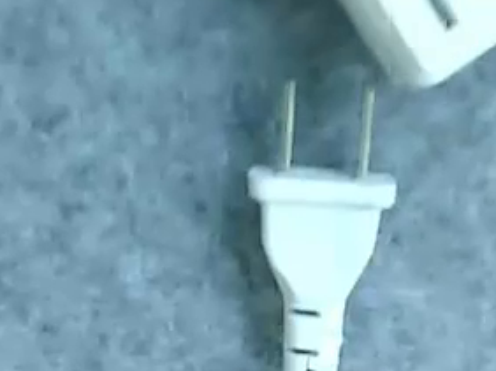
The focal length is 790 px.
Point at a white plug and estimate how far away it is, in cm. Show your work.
Pixel: (319, 211)
Edges: (265, 245), (379, 224)
Span in pixels = √((379 - 265)² + (245 - 224)²) = 116 px
True span ≈ 1.9 cm
Depth = focal length × true span / span in pixels = 790 × 1.9 / 116 = 12.9 cm
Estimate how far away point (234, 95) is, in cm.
13.4
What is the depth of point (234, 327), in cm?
14.4
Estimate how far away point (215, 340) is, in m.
0.145
